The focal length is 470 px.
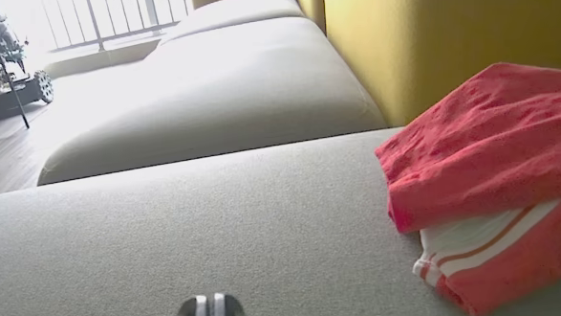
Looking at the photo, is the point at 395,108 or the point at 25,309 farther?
the point at 395,108

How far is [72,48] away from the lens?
3.937 m

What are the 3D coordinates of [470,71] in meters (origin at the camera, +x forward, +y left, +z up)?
(0.648, -0.229, 0.102)

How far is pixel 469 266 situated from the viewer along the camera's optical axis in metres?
0.260

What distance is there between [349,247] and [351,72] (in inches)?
28.90

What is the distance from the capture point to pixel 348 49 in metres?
1.098

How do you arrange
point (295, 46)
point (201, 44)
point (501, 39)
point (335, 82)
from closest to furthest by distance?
point (501, 39) < point (335, 82) < point (295, 46) < point (201, 44)

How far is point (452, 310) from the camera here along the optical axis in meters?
0.253

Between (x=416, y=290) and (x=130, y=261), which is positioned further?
(x=130, y=261)

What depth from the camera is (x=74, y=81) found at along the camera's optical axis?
134.36 inches

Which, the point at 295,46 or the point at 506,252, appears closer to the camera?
the point at 506,252

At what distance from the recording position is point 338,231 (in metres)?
0.330

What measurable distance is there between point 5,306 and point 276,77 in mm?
644

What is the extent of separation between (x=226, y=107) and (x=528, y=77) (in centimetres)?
48.5

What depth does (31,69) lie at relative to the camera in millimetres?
3024

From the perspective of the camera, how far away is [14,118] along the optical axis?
270.4 centimetres

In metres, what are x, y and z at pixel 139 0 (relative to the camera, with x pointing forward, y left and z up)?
(3.854, 1.116, 1.235)

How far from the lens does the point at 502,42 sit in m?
0.629

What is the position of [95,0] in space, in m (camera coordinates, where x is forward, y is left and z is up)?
(3.823, 1.469, 1.250)

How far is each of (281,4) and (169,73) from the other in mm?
1024

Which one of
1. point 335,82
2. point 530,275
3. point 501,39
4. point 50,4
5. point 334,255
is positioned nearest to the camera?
point 530,275

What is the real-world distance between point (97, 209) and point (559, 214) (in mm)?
348

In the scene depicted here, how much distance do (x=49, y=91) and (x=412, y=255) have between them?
3.139 metres
